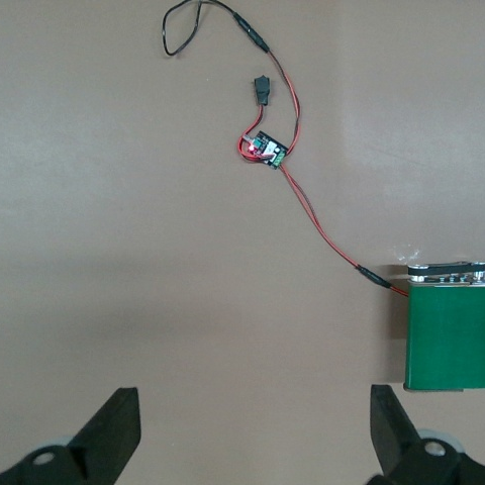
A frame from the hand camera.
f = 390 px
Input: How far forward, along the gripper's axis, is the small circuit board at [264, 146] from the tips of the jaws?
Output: 41.0 centimeters
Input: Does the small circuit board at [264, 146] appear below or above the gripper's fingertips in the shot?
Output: above
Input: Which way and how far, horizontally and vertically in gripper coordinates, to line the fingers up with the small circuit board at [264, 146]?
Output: left 1.6 centimeters; up 17.1 centimeters
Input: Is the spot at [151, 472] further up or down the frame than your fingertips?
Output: down
